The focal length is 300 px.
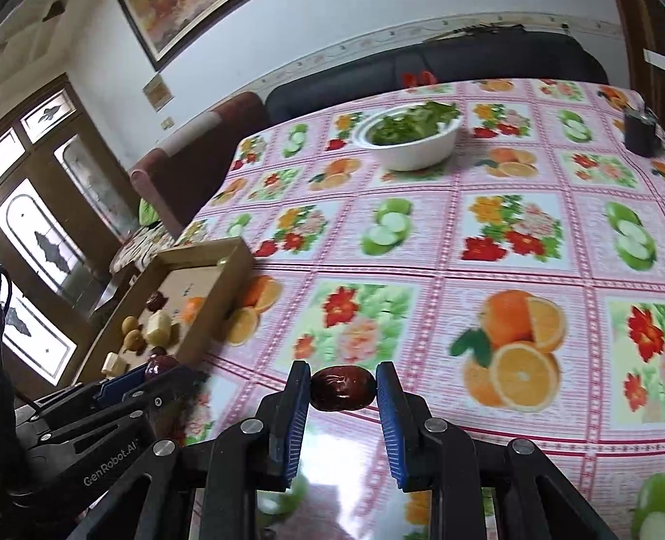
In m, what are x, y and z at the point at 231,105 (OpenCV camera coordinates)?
(-0.626, -1.028, 1.558)

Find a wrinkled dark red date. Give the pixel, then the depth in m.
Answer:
[343,389], 0.113 m

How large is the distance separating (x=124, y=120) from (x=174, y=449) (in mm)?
3411

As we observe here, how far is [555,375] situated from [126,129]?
3.537 metres

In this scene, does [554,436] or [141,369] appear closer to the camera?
[554,436]

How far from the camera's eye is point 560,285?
17.2cm

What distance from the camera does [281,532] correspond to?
12.6 cm

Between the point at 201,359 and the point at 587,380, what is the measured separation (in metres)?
0.318

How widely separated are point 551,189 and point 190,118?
257.5 centimetres

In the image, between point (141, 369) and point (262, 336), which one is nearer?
point (141, 369)

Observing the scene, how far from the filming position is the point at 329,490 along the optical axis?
0.461 feet

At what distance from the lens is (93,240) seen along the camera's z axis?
2364mm

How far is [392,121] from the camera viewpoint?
13.96 inches

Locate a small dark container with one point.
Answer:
[642,133]

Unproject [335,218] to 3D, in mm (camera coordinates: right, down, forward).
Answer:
(3, -60, 341)

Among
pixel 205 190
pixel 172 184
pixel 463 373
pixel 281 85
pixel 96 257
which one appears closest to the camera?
pixel 463 373

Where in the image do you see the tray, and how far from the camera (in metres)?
(218,295), 0.285 metres

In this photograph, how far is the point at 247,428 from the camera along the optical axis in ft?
0.232

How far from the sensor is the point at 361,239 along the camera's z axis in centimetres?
29.8

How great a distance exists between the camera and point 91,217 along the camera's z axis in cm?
231.0
